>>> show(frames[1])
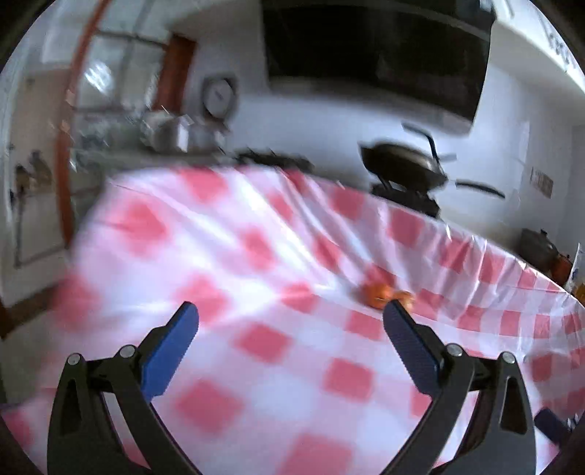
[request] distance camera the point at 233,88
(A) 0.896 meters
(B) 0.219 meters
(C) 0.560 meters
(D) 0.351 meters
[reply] (A) 0.896 meters
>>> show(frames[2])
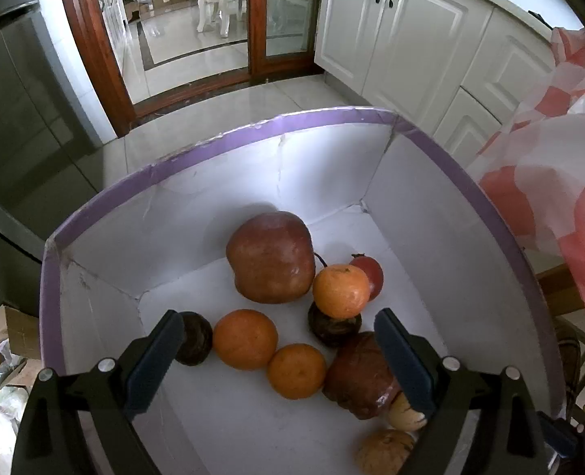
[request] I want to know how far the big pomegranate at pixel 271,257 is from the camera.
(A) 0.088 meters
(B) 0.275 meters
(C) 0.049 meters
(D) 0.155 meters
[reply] (D) 0.155 meters
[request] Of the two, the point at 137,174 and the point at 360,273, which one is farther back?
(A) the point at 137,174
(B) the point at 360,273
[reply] (B) the point at 360,273
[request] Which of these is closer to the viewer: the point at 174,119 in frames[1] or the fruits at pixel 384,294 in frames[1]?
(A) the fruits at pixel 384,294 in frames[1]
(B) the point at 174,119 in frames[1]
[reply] (A) the fruits at pixel 384,294 in frames[1]
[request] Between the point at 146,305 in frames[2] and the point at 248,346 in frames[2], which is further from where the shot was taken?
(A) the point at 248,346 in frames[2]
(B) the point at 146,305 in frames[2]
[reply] (B) the point at 146,305 in frames[2]
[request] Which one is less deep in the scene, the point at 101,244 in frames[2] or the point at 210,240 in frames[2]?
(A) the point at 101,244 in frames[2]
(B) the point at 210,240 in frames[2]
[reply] (A) the point at 101,244 in frames[2]
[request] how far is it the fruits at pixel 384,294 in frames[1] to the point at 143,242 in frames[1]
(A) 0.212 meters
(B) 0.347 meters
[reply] (B) 0.347 meters
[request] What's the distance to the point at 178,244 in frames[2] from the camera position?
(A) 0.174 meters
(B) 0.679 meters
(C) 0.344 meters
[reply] (A) 0.174 meters
